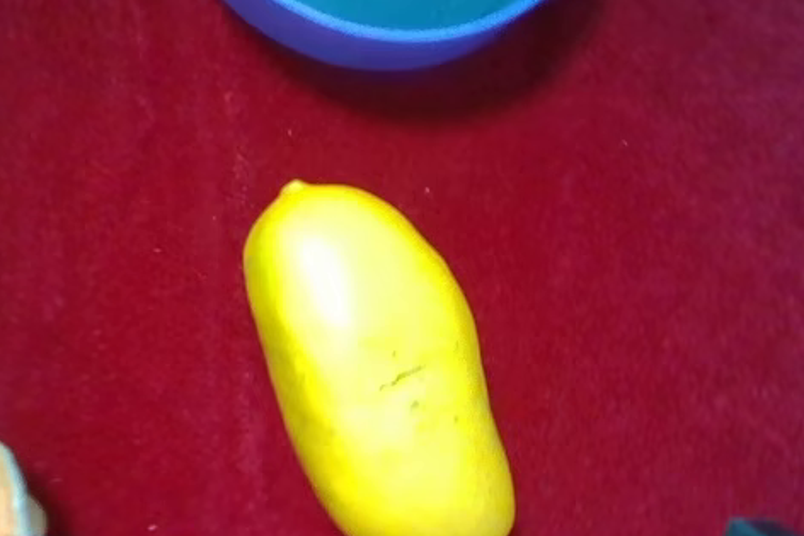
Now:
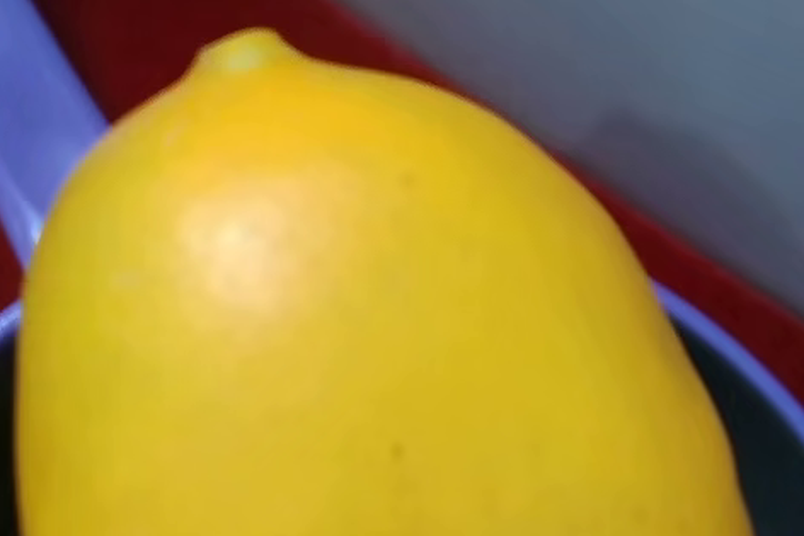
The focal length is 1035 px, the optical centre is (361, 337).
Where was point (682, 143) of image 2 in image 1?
out of view
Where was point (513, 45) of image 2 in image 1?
out of view
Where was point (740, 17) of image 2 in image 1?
out of view
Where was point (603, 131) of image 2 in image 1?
out of view
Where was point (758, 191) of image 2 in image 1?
out of view
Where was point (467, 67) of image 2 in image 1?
out of view
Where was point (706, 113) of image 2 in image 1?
out of view
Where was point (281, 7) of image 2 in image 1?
out of view
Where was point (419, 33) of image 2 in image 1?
out of view
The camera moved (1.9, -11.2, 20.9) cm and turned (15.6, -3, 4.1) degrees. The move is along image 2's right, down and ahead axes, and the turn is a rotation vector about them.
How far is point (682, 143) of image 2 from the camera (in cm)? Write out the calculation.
In image 1: out of view, so can't triangulate
Depth by eye ≈ 19.1 cm
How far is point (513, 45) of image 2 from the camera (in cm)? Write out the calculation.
In image 1: out of view, so can't triangulate
Depth by eye ≈ 19.7 cm
